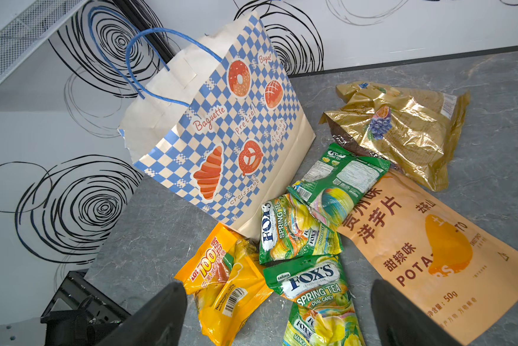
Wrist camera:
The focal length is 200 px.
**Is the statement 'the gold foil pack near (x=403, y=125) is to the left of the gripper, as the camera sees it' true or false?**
False

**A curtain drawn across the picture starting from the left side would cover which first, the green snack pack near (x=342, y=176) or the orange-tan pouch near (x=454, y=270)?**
The green snack pack

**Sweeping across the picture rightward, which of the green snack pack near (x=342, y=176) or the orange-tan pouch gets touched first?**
The green snack pack

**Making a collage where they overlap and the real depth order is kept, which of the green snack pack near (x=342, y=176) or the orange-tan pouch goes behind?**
The green snack pack

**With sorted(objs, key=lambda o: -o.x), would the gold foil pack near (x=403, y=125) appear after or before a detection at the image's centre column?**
Before

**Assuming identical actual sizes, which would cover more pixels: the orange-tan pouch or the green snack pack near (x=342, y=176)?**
The orange-tan pouch

